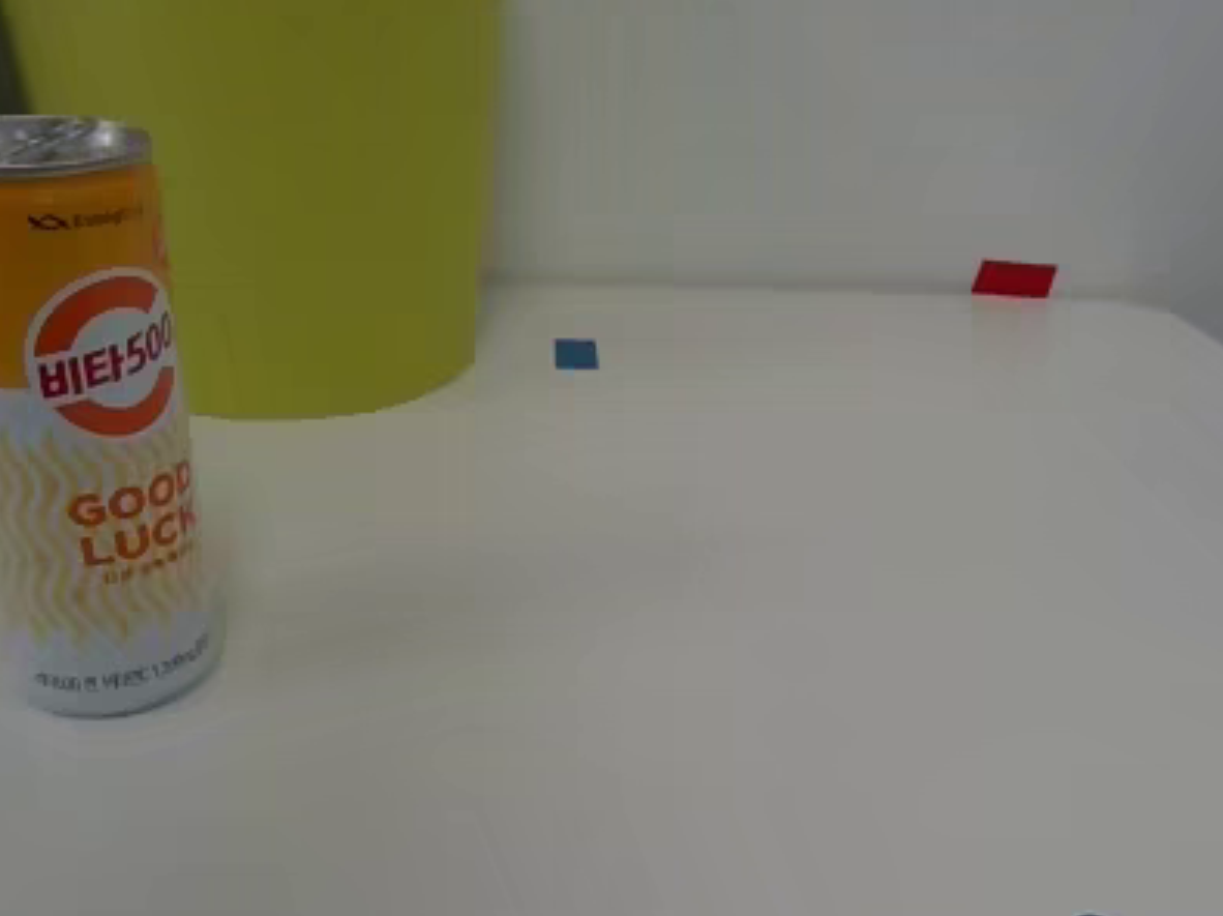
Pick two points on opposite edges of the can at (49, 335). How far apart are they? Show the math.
Physical size ≈ 13.8 cm
Endpoints: (11, 115), (116, 711)
Apparent size = √((116 - 11)² + (711 - 115)²) = 605 px
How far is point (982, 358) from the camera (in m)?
0.57
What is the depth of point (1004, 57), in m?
0.59
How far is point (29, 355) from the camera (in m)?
0.25
